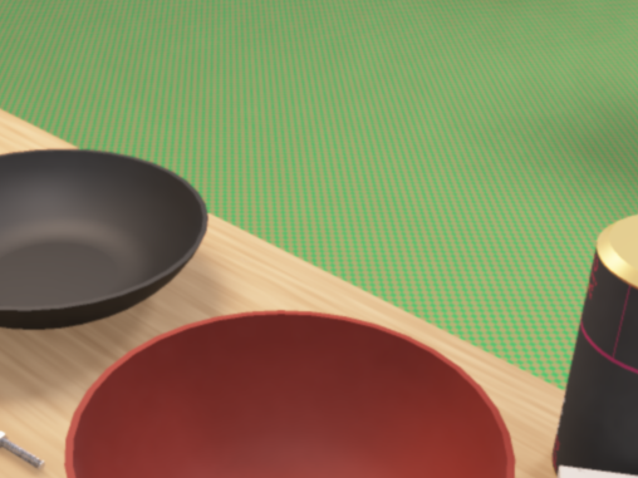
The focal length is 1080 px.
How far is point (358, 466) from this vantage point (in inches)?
18.75

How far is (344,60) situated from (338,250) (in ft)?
2.93

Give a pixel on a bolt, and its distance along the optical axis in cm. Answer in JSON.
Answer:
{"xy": [16, 451], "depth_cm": 48.1}

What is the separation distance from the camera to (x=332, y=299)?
0.61 meters

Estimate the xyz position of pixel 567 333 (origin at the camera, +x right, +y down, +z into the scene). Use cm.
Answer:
(38.6, 14.6, 168.6)

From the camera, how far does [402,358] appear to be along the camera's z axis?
475 mm

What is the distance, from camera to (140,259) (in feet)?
2.04

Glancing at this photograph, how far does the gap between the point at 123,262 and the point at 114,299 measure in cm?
9.5

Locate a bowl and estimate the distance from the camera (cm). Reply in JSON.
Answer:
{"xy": [43, 236], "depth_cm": 64.1}

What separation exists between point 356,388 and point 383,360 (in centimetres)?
1.9

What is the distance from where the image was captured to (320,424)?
48.7cm

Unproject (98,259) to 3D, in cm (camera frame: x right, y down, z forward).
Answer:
(-12.7, 1.2, 62.4)

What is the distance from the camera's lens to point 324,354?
0.49 m

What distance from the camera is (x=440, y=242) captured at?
1906 millimetres

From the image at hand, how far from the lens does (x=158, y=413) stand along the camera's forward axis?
1.526 ft

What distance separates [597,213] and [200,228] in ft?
5.09
